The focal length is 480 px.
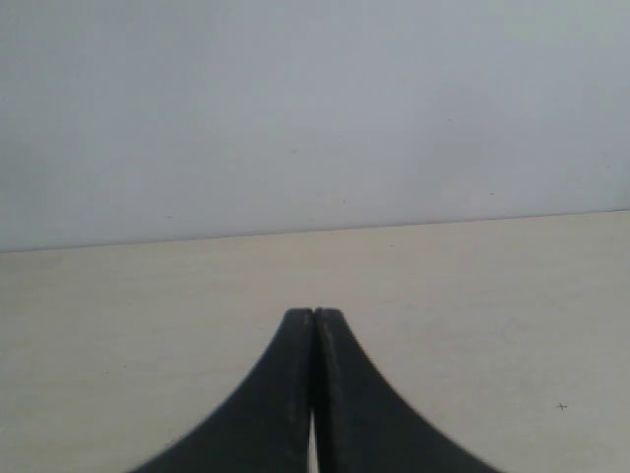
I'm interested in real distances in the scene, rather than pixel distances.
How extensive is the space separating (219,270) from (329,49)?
1.030 ft

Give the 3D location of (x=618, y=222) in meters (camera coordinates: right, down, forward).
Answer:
(0.493, 0.012, 0.791)

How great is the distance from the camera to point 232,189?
0.67m

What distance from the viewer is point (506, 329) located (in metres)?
0.51

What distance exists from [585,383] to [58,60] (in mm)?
636

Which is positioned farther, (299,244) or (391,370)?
(299,244)

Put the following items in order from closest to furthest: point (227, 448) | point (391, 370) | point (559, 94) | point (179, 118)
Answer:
1. point (227, 448)
2. point (391, 370)
3. point (179, 118)
4. point (559, 94)

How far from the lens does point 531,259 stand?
65.7cm

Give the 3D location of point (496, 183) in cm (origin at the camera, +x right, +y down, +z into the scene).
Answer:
(29.4, -4.9, 77.9)

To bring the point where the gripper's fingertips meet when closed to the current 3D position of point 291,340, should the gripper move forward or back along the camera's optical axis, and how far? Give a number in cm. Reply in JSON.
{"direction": "back", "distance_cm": 2.3}

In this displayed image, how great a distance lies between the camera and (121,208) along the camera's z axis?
0.65 meters

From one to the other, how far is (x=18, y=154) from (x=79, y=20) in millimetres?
179

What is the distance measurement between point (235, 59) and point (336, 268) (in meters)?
0.29

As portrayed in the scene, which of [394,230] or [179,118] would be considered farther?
[394,230]

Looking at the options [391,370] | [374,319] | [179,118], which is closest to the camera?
[391,370]

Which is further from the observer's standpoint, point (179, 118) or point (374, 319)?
point (179, 118)

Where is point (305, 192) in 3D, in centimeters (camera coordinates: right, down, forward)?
(-1.1, -3.2, 70.3)

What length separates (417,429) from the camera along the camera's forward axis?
6.9 cm

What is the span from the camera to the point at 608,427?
0.39 meters

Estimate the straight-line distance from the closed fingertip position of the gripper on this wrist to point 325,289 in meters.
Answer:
0.46

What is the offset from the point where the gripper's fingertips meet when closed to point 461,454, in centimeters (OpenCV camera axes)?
(1.7, -0.1, -5.7)

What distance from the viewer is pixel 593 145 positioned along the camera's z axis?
0.79m

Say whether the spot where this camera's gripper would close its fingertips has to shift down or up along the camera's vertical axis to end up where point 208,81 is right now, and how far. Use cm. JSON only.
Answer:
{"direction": "up", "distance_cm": 19.7}

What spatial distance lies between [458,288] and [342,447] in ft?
1.80

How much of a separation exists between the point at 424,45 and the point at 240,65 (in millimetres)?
247

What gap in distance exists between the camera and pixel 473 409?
404 mm

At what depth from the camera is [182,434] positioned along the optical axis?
37.5 centimetres
